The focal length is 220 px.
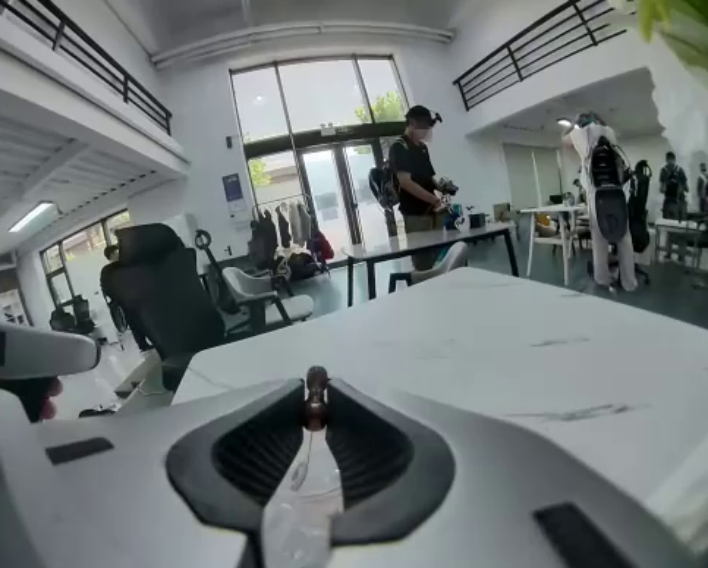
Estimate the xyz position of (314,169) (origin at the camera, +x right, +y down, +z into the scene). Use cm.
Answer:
(-70.2, -218.2, 385.7)

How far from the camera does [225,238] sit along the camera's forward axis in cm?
339.9

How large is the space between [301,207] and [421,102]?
11.202 ft

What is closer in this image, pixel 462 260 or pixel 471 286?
pixel 471 286

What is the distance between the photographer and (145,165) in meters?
1.966

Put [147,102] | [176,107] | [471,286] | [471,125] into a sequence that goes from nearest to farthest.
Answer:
[471,286]
[147,102]
[176,107]
[471,125]

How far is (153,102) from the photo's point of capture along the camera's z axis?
1.962m

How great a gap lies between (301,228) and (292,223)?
0.190 m

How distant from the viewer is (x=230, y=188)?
10.723ft

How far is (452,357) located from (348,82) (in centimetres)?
532.3

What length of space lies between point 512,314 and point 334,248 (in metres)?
4.094

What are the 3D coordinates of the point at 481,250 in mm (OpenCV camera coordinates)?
(2373, -597, 3909)

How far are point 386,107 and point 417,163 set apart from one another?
11.121ft

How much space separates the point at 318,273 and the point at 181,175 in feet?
10.164

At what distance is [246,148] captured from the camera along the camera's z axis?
3360 mm

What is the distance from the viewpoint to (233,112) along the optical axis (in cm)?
297.7

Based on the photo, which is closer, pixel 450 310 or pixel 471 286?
pixel 450 310

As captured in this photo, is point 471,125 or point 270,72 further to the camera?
point 471,125

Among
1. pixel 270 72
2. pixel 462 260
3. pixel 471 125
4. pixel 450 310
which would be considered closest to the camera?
pixel 450 310

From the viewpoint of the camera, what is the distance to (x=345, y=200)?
412.4 centimetres

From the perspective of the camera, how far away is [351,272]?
1762 mm

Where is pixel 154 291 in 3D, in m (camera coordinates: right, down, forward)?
(-0.819, 0.040, 0.695)

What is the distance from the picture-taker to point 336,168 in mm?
3945
